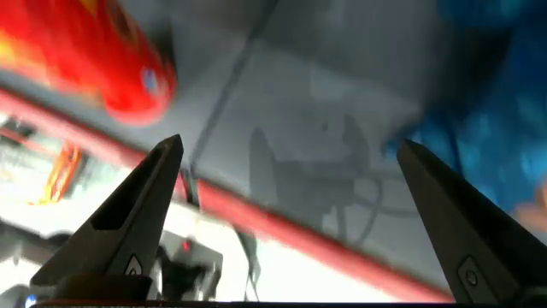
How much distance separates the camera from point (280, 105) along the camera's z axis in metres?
0.25

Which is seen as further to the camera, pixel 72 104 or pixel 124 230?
pixel 72 104

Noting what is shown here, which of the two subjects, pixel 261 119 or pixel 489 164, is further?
pixel 261 119

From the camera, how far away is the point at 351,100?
0.25 metres

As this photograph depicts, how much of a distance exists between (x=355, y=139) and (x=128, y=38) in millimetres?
186

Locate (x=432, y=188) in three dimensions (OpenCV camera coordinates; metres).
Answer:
(0.056, 0.012, 0.098)

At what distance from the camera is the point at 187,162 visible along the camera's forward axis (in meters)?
0.24

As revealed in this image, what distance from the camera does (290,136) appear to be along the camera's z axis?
243mm

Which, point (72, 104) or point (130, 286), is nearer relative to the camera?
point (130, 286)

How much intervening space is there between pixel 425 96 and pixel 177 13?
9.52 inches

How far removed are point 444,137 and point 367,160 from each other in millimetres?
59

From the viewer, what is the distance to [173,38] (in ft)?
0.85

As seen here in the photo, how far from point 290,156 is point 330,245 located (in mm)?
79

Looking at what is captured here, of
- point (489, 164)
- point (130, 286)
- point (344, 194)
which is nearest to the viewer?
point (130, 286)

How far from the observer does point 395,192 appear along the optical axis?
234 millimetres

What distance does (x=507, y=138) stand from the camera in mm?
172

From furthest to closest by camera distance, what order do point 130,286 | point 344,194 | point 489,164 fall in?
1. point 344,194
2. point 489,164
3. point 130,286

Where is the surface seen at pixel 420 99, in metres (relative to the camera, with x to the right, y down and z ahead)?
(0.133, -0.048, 0.251)

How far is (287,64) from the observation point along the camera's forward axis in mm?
256

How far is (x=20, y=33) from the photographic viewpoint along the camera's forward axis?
13.2cm

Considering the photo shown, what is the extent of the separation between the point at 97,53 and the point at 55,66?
0.02m

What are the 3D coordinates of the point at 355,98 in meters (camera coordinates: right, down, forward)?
(0.074, -0.049, 0.250)

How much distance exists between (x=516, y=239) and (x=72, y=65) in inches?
8.15
